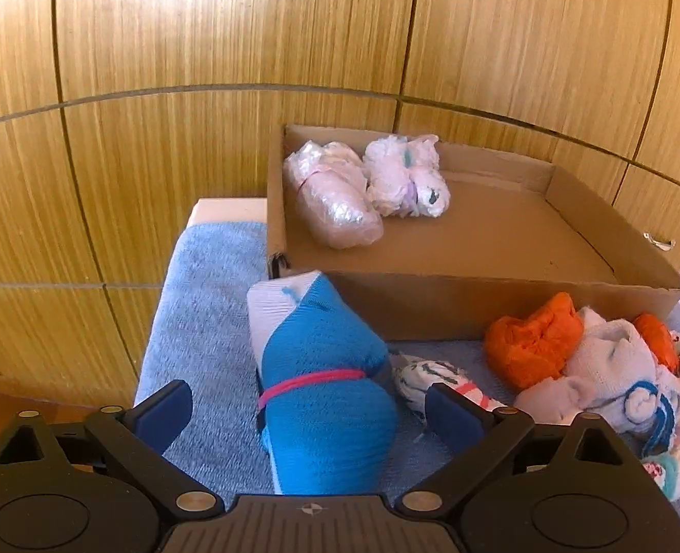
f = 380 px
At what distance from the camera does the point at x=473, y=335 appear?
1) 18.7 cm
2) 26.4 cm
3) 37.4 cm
1

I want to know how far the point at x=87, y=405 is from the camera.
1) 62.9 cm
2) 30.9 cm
1

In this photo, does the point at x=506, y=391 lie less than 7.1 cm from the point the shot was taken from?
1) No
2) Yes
1

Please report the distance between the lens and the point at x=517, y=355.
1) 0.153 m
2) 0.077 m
1

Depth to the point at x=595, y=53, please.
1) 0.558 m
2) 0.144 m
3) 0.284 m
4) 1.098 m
3

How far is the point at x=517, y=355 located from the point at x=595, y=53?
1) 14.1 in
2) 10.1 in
1

